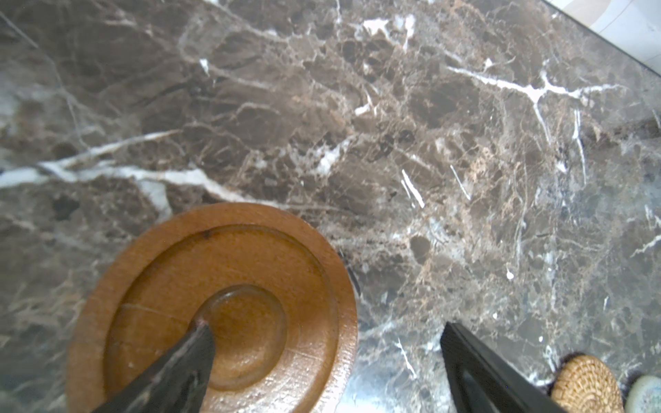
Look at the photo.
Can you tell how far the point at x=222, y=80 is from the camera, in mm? 112 millimeters.
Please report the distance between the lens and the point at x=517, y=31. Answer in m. 0.203 meters.
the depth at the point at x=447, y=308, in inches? 5.9 inches.
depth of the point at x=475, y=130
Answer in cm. 17.2 centimeters.
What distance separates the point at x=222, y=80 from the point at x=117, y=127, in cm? 4.8 centimeters.
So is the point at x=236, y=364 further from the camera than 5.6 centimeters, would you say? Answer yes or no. Yes.
